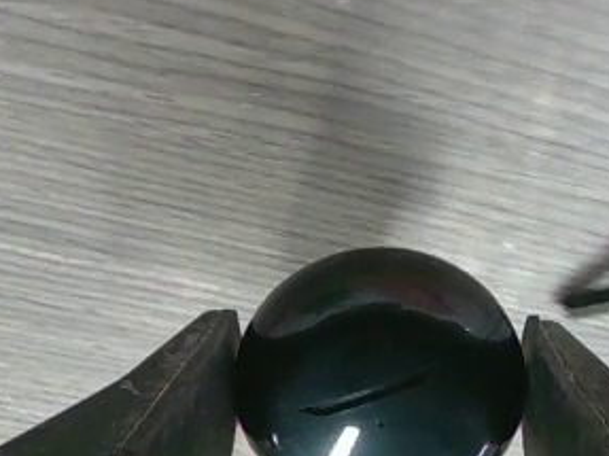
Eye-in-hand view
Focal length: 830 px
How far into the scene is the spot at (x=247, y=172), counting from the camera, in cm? 17.5 cm
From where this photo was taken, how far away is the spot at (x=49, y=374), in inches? 7.5 in
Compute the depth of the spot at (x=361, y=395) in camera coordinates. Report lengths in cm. 13.0 cm
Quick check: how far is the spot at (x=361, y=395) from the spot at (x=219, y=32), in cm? 7.7 cm
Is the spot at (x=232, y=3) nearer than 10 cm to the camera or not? No
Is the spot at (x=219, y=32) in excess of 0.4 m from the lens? No
